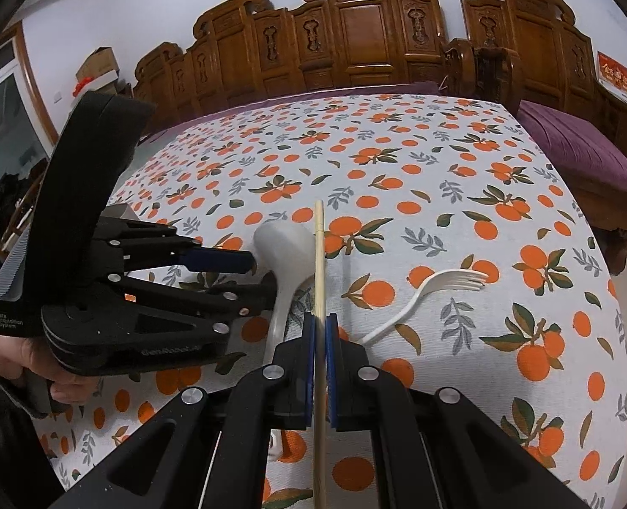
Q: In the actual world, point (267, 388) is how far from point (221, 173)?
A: Roughly 0.348 metres
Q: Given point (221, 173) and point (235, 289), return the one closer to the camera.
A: Point (235, 289)
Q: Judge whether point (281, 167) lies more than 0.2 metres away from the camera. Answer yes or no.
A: Yes
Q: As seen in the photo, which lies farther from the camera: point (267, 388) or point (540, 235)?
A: Point (540, 235)
